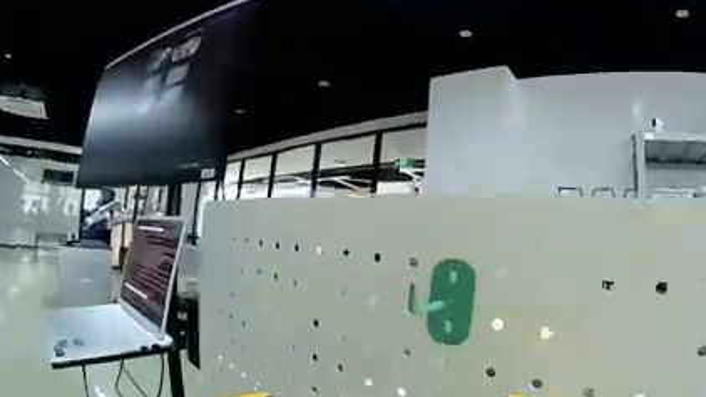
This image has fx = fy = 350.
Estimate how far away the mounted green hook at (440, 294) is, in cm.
18.6
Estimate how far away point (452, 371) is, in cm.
17.6
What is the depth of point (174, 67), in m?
0.556
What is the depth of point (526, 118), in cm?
252.8
